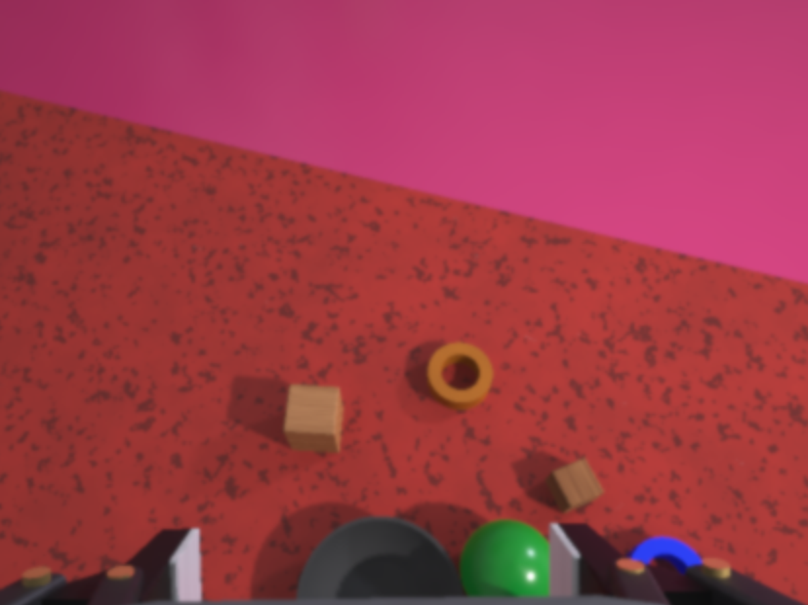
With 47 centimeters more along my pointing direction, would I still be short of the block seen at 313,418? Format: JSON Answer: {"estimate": false}
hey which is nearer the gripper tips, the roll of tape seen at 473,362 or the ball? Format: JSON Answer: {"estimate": "ball"}
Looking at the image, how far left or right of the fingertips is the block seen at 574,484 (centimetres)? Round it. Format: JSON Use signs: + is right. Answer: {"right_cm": 15}
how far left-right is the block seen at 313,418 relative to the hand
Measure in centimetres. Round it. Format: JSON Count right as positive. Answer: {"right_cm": -4}
